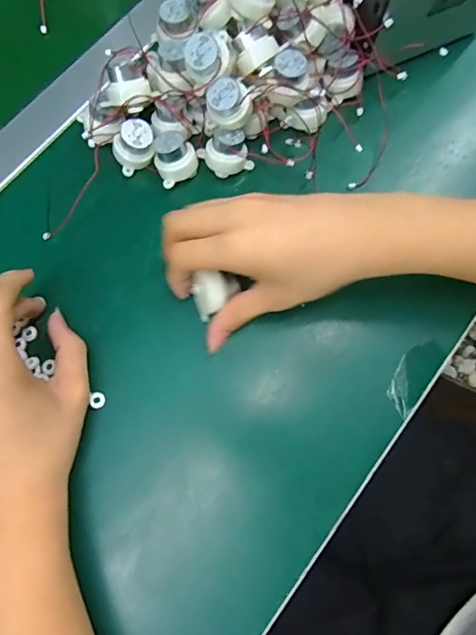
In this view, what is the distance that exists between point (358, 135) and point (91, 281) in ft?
0.815

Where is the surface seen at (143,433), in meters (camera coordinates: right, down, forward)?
(-0.067, 0.082, 0.330)

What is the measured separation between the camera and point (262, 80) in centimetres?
34.5

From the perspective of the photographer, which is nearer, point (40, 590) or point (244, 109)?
point (40, 590)

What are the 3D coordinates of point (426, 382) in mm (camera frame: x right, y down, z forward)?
(135, 46, 333)

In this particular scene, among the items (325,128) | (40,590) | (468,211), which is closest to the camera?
(40,590)

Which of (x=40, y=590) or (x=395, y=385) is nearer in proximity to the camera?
(x=40, y=590)

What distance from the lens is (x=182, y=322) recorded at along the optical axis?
351mm

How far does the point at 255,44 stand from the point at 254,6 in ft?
0.076

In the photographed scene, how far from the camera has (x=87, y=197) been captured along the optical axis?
36.5 cm

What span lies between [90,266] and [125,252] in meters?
0.028

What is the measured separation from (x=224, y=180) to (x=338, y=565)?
1.164 ft

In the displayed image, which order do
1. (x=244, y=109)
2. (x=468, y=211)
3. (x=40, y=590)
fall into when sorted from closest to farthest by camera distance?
(x=40, y=590) → (x=468, y=211) → (x=244, y=109)

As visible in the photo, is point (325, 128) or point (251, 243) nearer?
point (251, 243)

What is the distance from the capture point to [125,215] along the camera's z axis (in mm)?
360

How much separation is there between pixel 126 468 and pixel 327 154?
29.5 centimetres

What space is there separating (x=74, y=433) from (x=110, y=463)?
37 millimetres

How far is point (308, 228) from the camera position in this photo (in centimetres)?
28.1

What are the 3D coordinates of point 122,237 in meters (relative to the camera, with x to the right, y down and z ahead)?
(-0.088, -0.061, 0.355)

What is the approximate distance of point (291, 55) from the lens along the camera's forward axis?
0.336 metres

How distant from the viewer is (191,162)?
1.179ft

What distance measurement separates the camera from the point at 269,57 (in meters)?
0.340

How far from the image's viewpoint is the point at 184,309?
0.351 m
